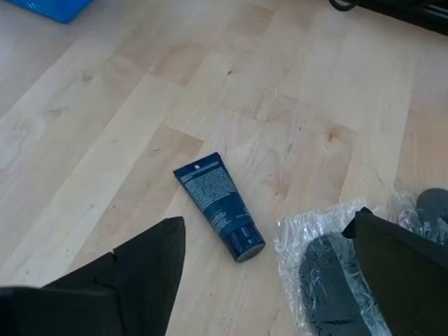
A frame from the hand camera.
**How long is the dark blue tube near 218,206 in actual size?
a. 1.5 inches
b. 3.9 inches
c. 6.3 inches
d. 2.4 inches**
b.

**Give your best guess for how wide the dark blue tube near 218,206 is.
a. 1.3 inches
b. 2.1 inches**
a.

